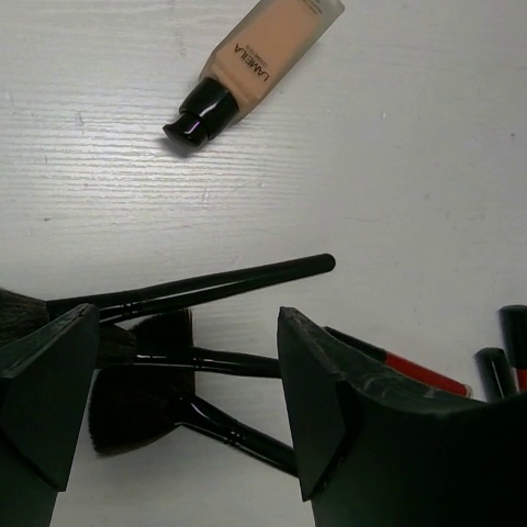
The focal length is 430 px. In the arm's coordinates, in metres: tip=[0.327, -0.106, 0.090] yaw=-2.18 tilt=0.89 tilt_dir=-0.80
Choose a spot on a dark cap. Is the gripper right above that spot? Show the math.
Dark cap: at (208, 109)
Where the gripper would land: (160, 298)
Offset right in the picture ≈ 0.019 m
Offset up in the picture ≈ 0.089 m
Picture right, in the arm's axes = (cos(yaw), sin(yaw)) = (cos(-2.18), sin(-2.18)) = (-0.572, -0.820)
Picture up, in the arm's axes = (-sin(yaw), cos(yaw)) = (0.820, -0.572)
Move = offset right × picture right + offset up × picture up = 0.019 × (-0.572, -0.820) + 0.089 × (0.820, -0.572) = (0.062, -0.066) m
Target = tip + move = (0.327, -0.106) + (0.062, -0.066) = (0.389, -0.172) m
Distance to move = √(0.062² + (-0.066)²) = 0.091 m
Lined up (within 0.02 m)? 0.091 ≥ 0.02, so no
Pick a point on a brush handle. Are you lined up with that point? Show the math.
Brush handle: at (120, 306)
Where the gripper would land: (160, 298)
Offset right in the picture ≈ -0.019 m
Offset up in the picture ≈ -0.004 m
Picture right, in the arm's axes = (cos(yaw), sin(yaw)) = (cos(-2.18), sin(-2.18)) = (-0.572, -0.820)
Picture up, in the arm's axes = (-sin(yaw), cos(yaw)) = (0.820, -0.572)
Move = offset right × picture right + offset up × picture up = -0.019 × (-0.572, -0.820) + (-0.004) × (0.820, -0.572) = (0.008, 0.018) m
Target = tip + move = (0.327, -0.106) + (0.008, 0.018) = (0.335, -0.088) m
Distance to move = √(0.008² + 0.018²) = 0.01970 m
Lined up (within 0.02 m)? 0.01970 < 0.02, so yes
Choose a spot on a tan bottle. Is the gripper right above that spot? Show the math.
Tan bottle: at (273, 35)
Where the gripper would land: (160, 298)
Offset right in the picture ≈ 0.048 m
Offset up in the picture ≈ 0.121 m
Picture right, in the arm's axes = (cos(yaw), sin(yaw)) = (cos(-2.18), sin(-2.18)) = (-0.572, -0.820)
Picture up, in the arm's axes = (-sin(yaw), cos(yaw)) = (0.820, -0.572)
Move = offset right × picture right + offset up × picture up = 0.048 × (-0.572, -0.820) + 0.121 × (0.820, -0.572) = (0.072, -0.109) m
Target = tip + move = (0.327, -0.106) + (0.072, -0.109) = (0.399, -0.215) m
Distance to move = √(0.072² + (-0.109)²) = 0.131 m
Lined up (within 0.02 m)? 0.131 ≥ 0.02, so no
